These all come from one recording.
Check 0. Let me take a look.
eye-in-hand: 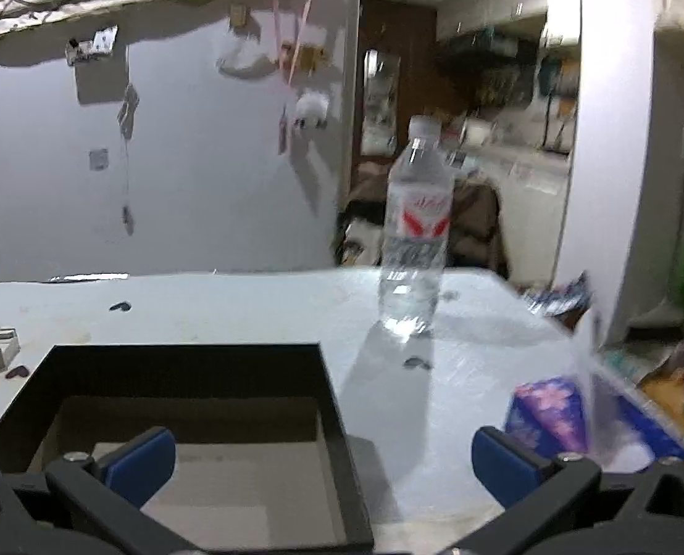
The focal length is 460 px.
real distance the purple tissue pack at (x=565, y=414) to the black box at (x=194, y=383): 254 millimetres
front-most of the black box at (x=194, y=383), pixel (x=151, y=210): the black box at (x=194, y=383)
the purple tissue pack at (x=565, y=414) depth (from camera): 266 millimetres
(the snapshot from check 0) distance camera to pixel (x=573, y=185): 1744 millimetres
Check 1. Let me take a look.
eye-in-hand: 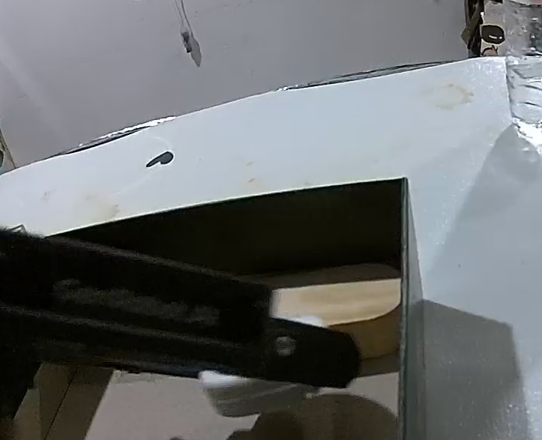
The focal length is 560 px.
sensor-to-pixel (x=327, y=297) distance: 246 millimetres
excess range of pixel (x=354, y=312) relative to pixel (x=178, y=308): 116 millimetres
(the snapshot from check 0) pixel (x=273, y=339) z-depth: 458 millimetres
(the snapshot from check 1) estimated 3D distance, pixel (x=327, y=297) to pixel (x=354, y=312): 18 millimetres
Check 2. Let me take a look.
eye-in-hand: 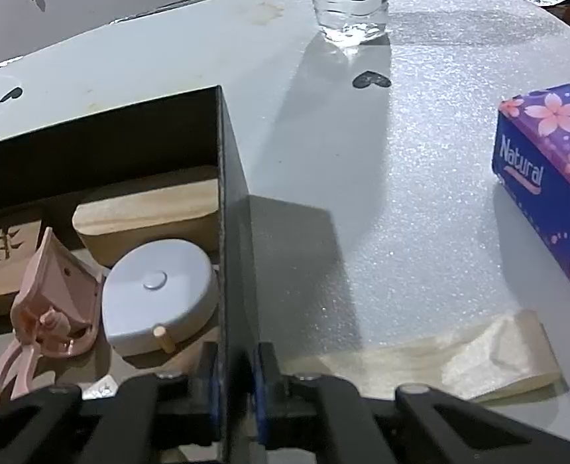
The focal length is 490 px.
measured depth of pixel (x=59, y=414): 73 millimetres
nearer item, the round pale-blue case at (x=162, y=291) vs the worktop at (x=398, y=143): the round pale-blue case
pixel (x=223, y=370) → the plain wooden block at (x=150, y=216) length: 135 millimetres
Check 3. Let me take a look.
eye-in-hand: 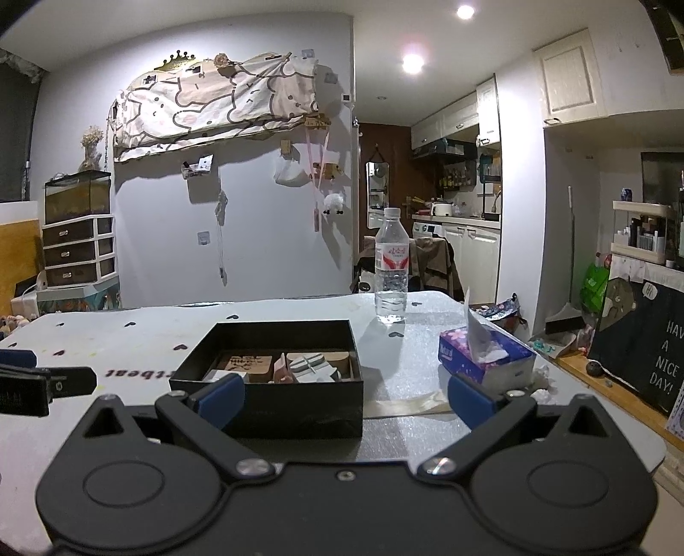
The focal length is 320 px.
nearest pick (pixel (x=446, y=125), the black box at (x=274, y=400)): the black box at (x=274, y=400)
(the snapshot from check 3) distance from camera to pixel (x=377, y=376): 429 millimetres
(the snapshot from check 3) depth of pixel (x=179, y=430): 64 millimetres
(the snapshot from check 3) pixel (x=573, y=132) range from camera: 1212 millimetres
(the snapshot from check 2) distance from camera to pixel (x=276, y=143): 301 millimetres
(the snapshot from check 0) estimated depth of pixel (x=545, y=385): 297 millimetres
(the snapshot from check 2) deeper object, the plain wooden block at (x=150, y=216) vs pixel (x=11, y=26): pixel (x=11, y=26)
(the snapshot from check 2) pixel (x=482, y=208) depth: 239 millimetres
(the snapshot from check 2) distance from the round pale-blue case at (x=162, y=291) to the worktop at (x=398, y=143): 162 millimetres
